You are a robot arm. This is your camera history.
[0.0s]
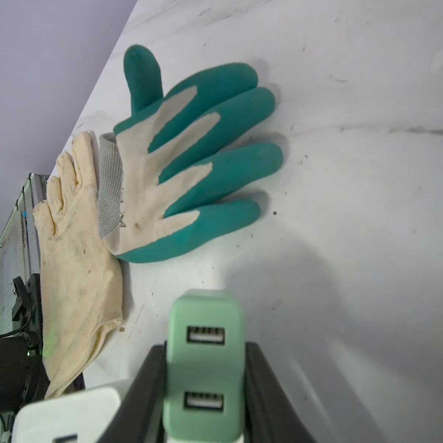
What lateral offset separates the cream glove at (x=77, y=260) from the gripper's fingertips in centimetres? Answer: left: 12.5
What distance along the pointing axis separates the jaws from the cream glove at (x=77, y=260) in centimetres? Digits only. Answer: 13.7
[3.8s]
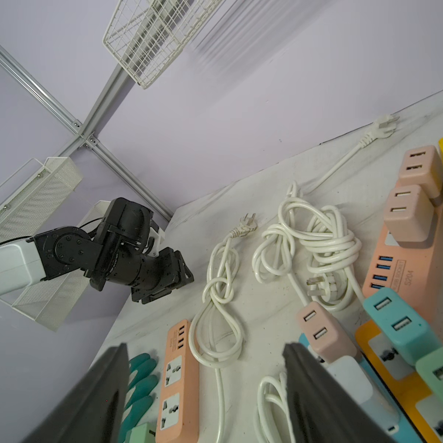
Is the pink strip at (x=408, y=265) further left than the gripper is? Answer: Nope
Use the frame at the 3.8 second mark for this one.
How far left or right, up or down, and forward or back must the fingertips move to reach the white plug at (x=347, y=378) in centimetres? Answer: right: 10.1; down: 8.5; forward: 4.7
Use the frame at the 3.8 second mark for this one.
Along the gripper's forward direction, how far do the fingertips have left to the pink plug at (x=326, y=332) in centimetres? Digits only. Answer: 8.7
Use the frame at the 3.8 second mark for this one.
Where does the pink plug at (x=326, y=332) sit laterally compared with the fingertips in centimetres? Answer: right: 10.5
